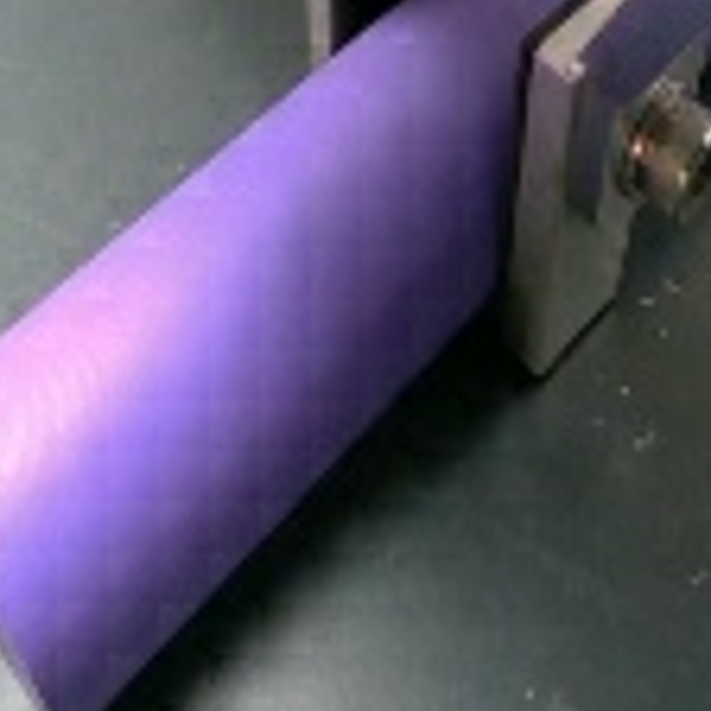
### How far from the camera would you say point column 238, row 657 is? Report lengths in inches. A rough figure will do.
5 inches

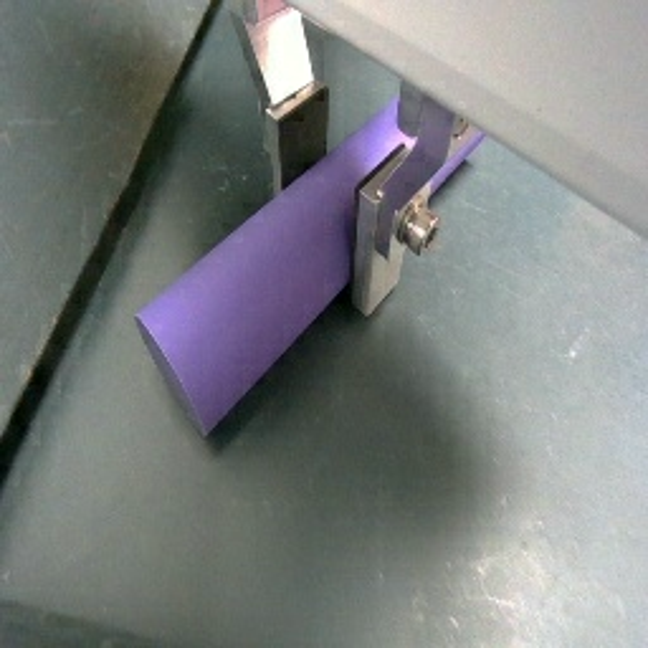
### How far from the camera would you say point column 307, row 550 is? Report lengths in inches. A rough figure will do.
4 inches

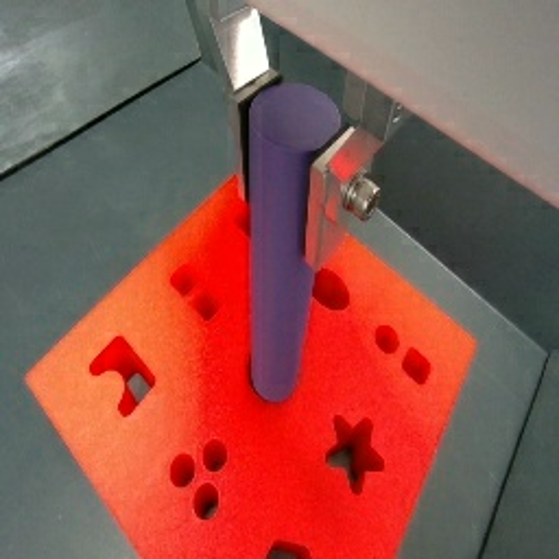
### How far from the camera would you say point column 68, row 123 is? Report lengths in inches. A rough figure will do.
15 inches

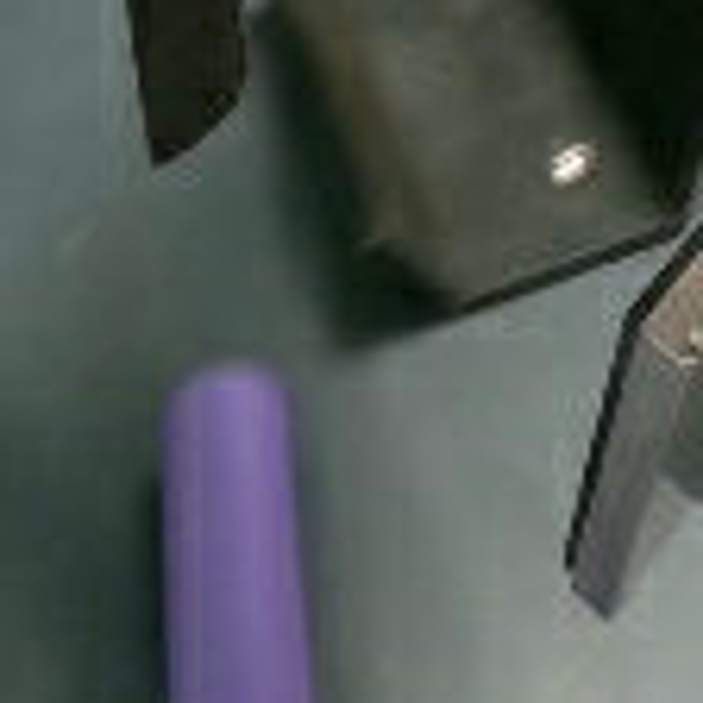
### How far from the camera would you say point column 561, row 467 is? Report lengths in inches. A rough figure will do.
11 inches

